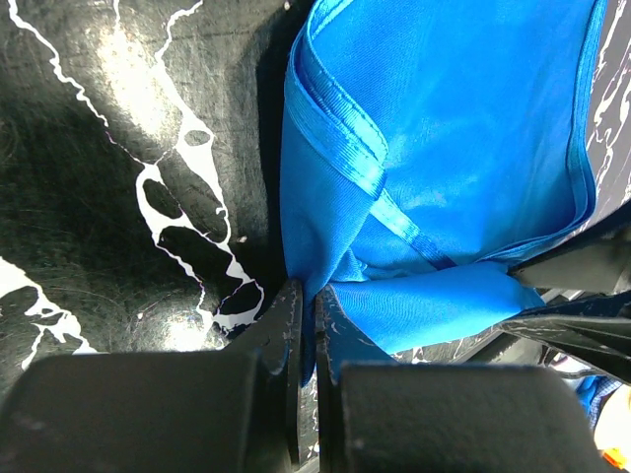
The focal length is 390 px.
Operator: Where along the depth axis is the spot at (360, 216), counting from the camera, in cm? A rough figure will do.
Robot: 13cm
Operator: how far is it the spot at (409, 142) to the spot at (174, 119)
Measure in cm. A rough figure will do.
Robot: 10cm
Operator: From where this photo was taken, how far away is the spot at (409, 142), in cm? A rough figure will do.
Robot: 16cm
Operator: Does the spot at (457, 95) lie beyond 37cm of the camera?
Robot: no
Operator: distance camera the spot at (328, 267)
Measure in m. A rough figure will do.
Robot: 0.13m
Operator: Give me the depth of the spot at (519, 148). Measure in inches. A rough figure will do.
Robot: 8in
